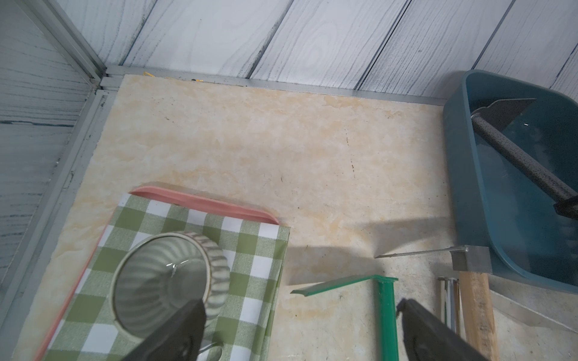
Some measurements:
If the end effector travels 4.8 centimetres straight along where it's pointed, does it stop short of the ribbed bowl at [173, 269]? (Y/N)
Y
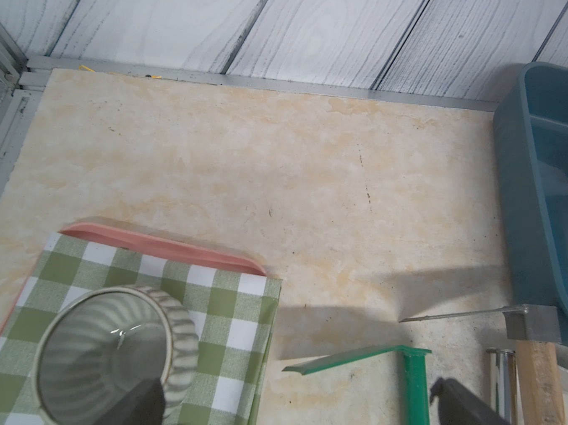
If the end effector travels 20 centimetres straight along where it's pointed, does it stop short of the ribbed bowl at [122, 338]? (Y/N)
N
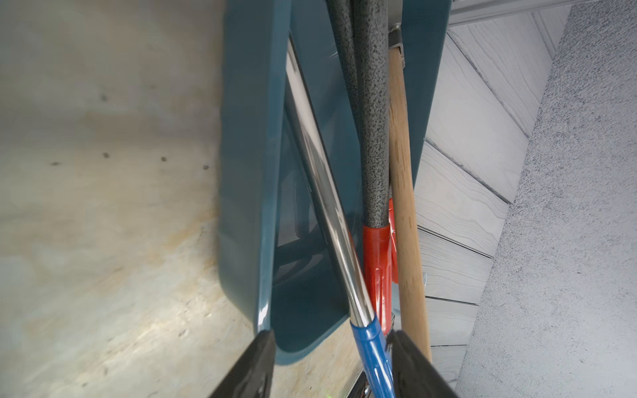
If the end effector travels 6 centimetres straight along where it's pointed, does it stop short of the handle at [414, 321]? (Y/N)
N
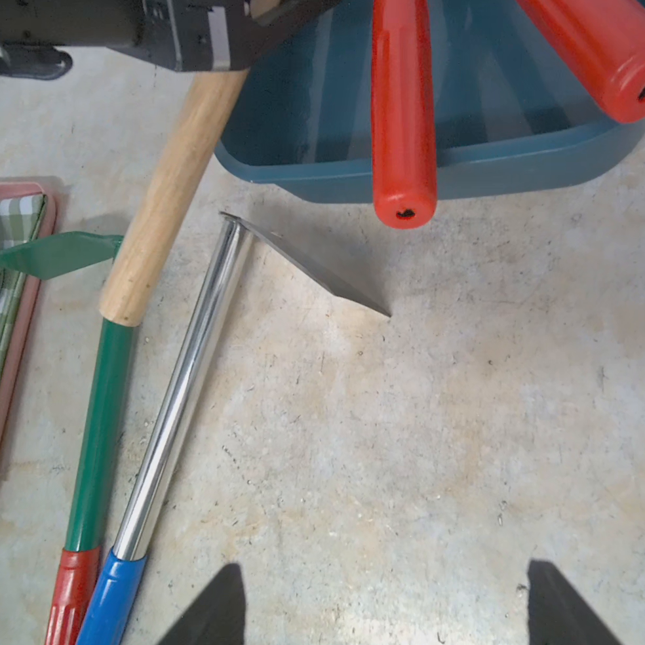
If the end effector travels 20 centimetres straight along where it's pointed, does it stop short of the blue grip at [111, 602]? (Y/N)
N
